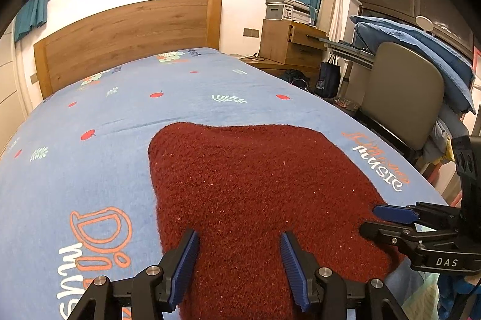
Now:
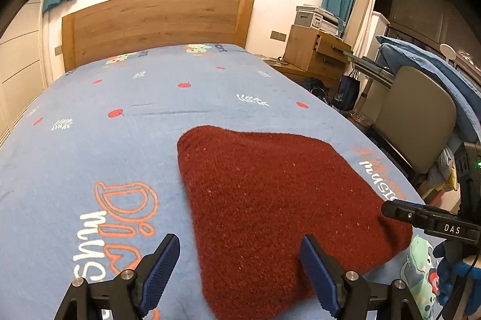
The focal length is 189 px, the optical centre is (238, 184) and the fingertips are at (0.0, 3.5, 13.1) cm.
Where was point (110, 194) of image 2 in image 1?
[84, 223]
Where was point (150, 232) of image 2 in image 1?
[126, 262]
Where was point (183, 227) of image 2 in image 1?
[160, 254]
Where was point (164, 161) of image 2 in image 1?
[137, 180]
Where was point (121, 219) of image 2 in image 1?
[96, 250]
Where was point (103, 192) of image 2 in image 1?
[78, 222]
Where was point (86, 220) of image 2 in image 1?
[65, 255]
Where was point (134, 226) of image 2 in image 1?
[109, 257]
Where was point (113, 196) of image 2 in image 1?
[87, 225]
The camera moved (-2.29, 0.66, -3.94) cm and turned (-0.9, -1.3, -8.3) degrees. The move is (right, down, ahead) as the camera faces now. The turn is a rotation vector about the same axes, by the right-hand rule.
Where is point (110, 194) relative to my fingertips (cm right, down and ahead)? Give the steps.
Same point in image 1: (84, 223)
Lens distortion: too large to triangulate
Depth by eye ≈ 24.9 cm
Right of the camera ≈ -20.2 cm
Down from the camera ≈ 1.6 cm
From the fingertips = (right, down, depth) − fingertips = (-20.2, 1.6, 24.9) − (0.0, 3.5, 13.1) = (-20.2, -1.9, 11.8) cm
Between the fingers? no
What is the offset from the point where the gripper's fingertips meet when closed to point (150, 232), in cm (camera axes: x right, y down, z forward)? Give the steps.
Same point in image 1: (126, 262)
Lens distortion: too large to triangulate
Depth by eye ≈ 22.1 cm
Right of the camera ≈ -11.4 cm
Down from the camera ≈ 6.2 cm
From the fingertips = (right, down, depth) − fingertips = (-11.4, 6.2, 22.1) − (0.0, 3.5, 13.1) = (-11.4, 2.7, 9.0) cm
Between the fingers? no
